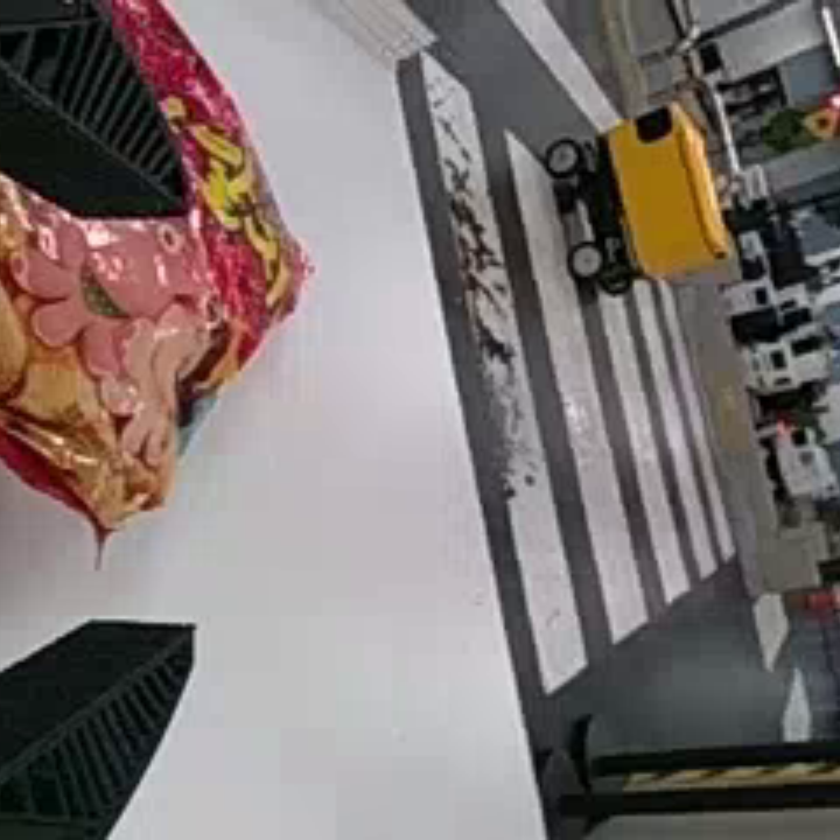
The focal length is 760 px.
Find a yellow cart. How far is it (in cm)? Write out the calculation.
Pixel: (635, 176)
Opposite edges: (616, 132), (657, 276)
Size in the image = √((657 − 616)² + (276 − 132)²) = 150 px
True size ≈ 70.9 cm
Distance from the camera = focal length × true size ÷ size in the image = 760 × 70.9 ÷ 150 = 359.2 cm
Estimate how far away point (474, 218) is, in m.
2.771
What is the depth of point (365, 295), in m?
0.508
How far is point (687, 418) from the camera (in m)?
5.525
